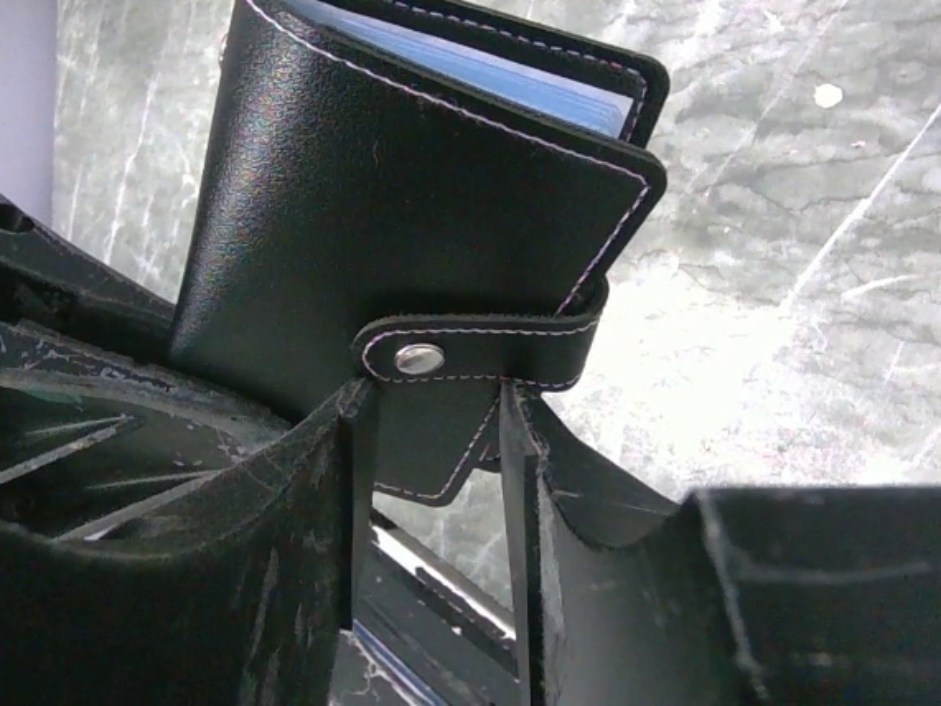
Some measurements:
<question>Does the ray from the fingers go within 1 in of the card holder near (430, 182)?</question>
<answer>No</answer>
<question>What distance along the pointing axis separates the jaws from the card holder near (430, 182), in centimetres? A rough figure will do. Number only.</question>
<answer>1</answer>
